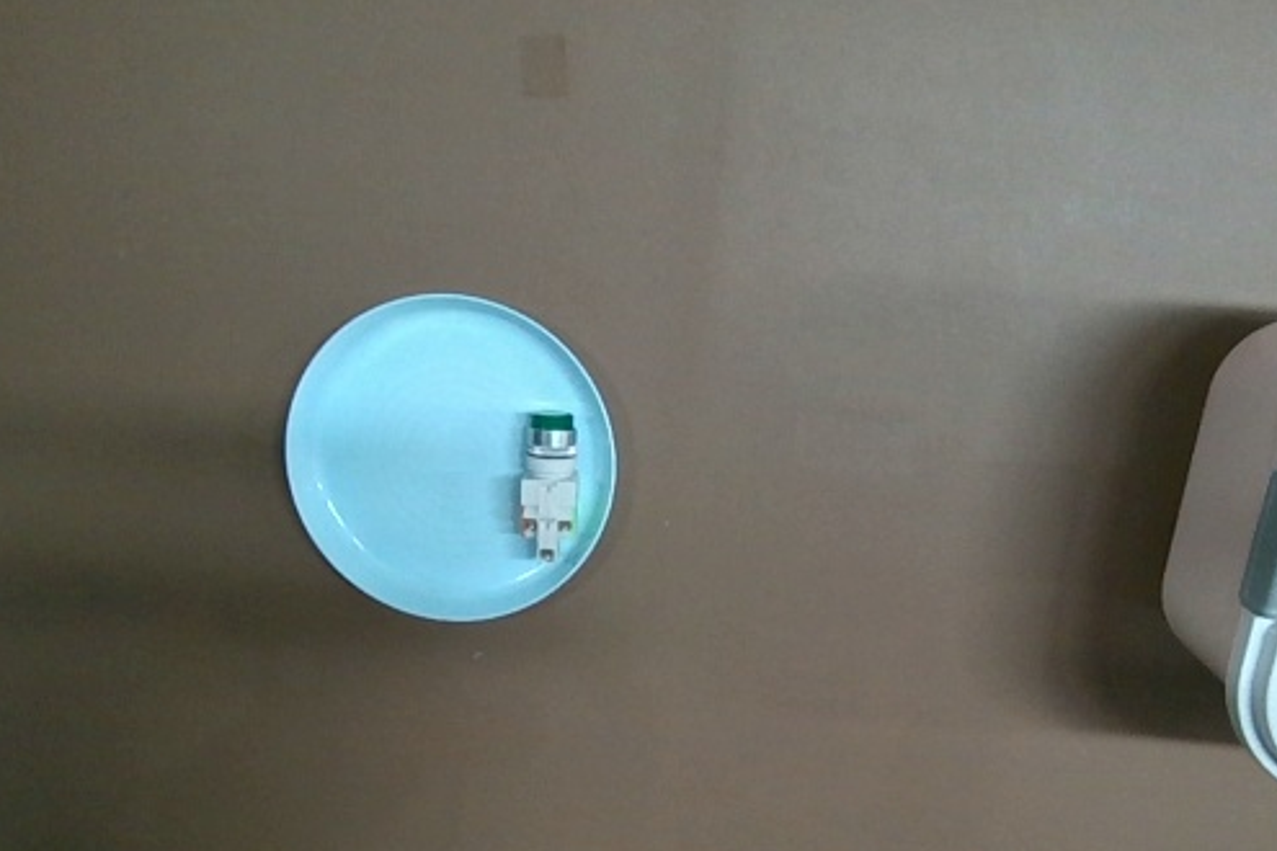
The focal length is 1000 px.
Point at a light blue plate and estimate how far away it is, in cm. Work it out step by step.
Location: (414, 403)
Endpoints: (287, 457), (615, 457)
Size in pixels = 615 - 287 = 328 px
Real size ≈ 18.6 cm
Distance = focal length * real size / size in pixels = 1000 * 18.6 / 328 = 56.7 cm
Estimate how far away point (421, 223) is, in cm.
54.0
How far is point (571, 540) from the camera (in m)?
0.570
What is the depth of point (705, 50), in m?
0.515
